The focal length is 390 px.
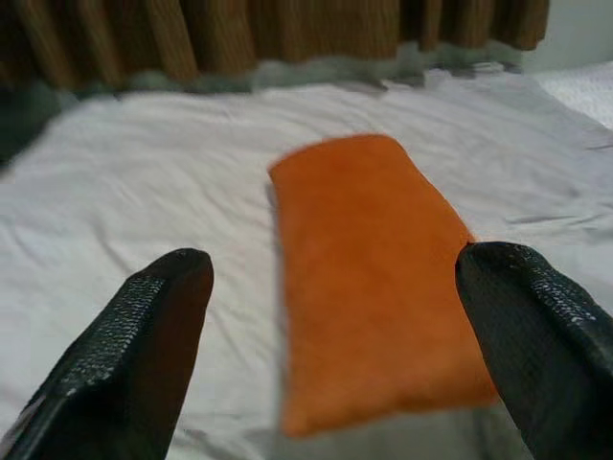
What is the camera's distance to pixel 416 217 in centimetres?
42.2

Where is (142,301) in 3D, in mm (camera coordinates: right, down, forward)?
(-30, 13, 70)

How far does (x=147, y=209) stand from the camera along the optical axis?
65.4 centimetres

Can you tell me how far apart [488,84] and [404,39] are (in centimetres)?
25.9

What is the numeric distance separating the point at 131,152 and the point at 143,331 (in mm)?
861

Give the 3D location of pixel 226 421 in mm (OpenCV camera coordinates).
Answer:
(-83, 187, 384)

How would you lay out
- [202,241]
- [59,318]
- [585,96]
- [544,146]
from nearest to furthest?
1. [59,318]
2. [202,241]
3. [544,146]
4. [585,96]

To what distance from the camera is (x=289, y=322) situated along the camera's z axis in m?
0.368

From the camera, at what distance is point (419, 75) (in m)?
1.129

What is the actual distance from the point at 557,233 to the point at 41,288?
26.46 inches

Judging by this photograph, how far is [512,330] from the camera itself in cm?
7.6

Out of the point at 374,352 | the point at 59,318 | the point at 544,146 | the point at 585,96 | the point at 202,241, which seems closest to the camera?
the point at 374,352

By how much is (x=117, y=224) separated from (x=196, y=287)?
59.8 cm

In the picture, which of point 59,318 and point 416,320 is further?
point 59,318

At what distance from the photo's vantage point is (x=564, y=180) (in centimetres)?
66.6

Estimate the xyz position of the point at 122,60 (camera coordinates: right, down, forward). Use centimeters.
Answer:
(-47.8, -43.3, 98.4)

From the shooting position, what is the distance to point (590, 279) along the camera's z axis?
428mm

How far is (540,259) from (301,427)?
0.275 metres

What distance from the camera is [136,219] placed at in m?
0.631

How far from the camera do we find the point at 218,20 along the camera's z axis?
940mm

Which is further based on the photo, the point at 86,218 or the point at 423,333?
the point at 86,218

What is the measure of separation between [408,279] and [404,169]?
0.217 m

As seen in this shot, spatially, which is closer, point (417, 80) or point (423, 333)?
point (423, 333)
